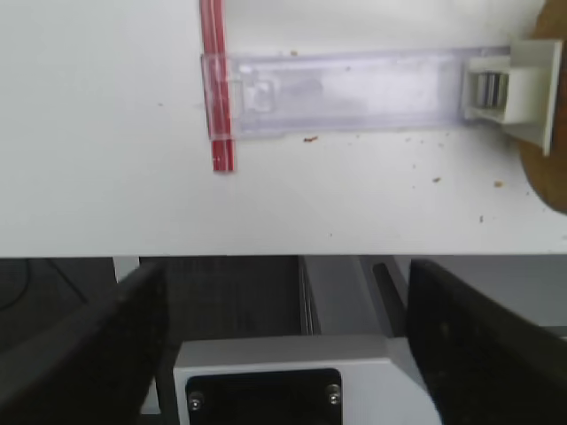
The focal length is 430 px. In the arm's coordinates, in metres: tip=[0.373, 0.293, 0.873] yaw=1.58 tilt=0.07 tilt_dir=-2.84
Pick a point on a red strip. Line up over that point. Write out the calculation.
Red strip: pixel (227, 152)
Spot straight below the gripper: (288, 182)
Offset right in the image: about -0.032 m
Offset up in the image: about 0.015 m
Image right, in the arm's axes = (cos(yaw), sin(yaw)) = (cos(1.58), sin(1.58)) = (-0.009, 1.000)
Image up, in the arm's axes = (-sin(yaw), cos(yaw)) = (-1.000, -0.009)
Move = offset right * image right + offset up * image up = -0.032 * (-0.009, 1.000) + 0.015 * (-1.000, -0.009) = (-0.015, -0.032) m
Goal = tip + move = (0.373, 0.293) + (-0.015, -0.032) = (0.358, 0.261) m
Distance to move = sqrt((-0.015)^2 + (-0.032)^2) = 0.035 m
Already lined up (within 0.02 m)? 0.035 >= 0.02, so no
